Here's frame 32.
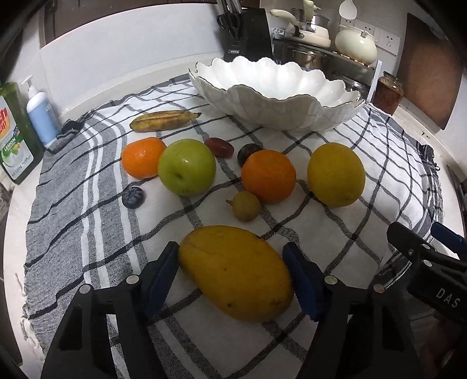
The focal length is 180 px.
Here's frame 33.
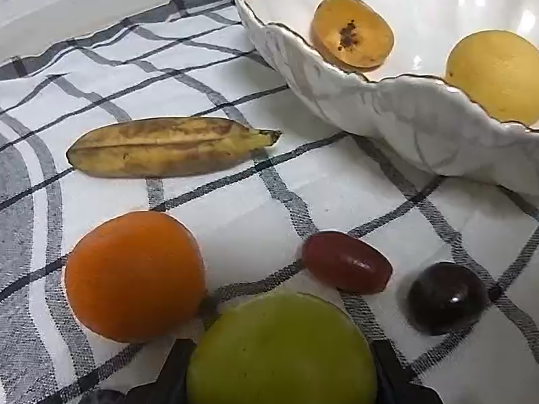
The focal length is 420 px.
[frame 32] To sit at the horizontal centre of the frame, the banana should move right.
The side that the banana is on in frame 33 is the left.
